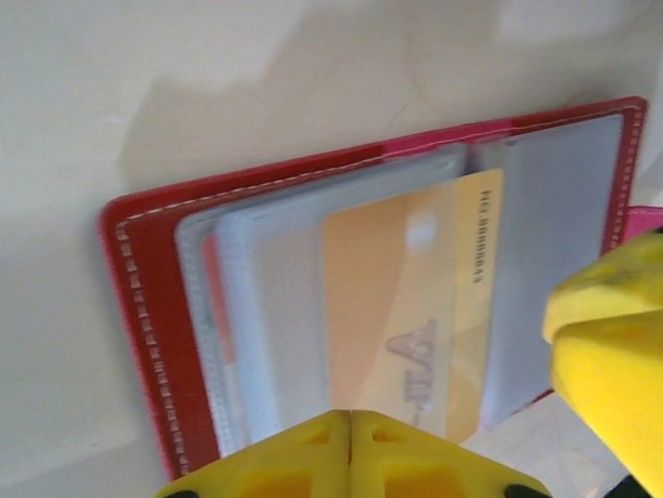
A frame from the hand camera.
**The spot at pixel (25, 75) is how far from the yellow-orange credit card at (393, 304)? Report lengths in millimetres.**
80 millimeters

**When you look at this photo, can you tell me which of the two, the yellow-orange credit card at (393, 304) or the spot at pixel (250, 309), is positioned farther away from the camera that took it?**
the yellow-orange credit card at (393, 304)

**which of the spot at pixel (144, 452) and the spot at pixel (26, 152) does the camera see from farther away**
the spot at pixel (144, 452)

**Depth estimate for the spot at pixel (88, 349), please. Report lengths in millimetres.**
88 millimeters

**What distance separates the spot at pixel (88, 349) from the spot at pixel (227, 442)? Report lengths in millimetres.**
35 millimeters

